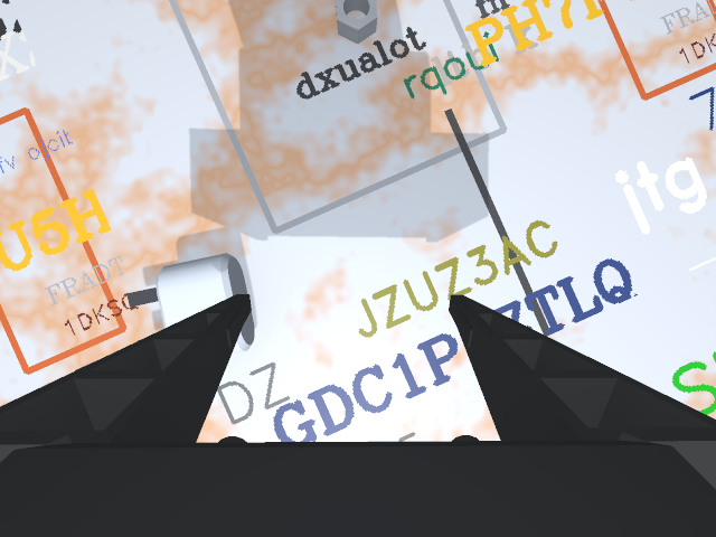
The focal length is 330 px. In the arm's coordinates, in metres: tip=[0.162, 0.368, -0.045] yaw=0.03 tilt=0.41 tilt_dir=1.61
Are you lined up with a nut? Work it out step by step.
Nut: at (360, 27)
Going straight down, the gripper lands at: (351, 295)
Gap right in the picture ≈ 0.004 m
Gap up in the picture ≈ 0.127 m
Picture right, in the arm's axes = (cos(yaw), sin(yaw)) = (cos(0.03), sin(0.03)) = (1.000, 0.030)
Picture up, in the arm's axes = (-sin(yaw), cos(yaw)) = (-0.030, 1.000)
Move = gap right · picture right + gap up · picture up = 0.004 · (1.000, 0.030) + 0.127 · (-0.030, 1.000) = (0.000, 0.127) m
New position = tip + move = (0.162, 0.368) + (0.000, 0.127) = (0.162, 0.495) m
Distance to move = √(0.000² + 0.127²) = 0.127 m
Lined up (within 0.02 m)? 0.127 ≥ 0.02, so no
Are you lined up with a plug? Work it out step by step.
Plug: at (197, 291)
Going straight down, the gripper lands at: (351, 295)
Gap right in the picture ≈ -0.065 m
Gap up in the picture ≈ 0.003 m
Picture right, in the arm's axes = (cos(yaw), sin(yaw)) = (cos(0.03), sin(0.03)) = (1.000, 0.030)
Picture up, in the arm's axes = (-sin(yaw), cos(yaw)) = (-0.030, 1.000)
Move = gap right · picture right + gap up · picture up = -0.065 · (1.000, 0.030) + 0.003 · (-0.030, 1.000) = (-0.065, 0.001) m
New position = tip + move = (0.162, 0.368) + (-0.065, 0.001) = (0.097, 0.369) m
Distance to move = √((-0.065)² + 0.001²) = 0.065 m
Lined up (within 0.02 m)? 0.065 ≥ 0.02, so no
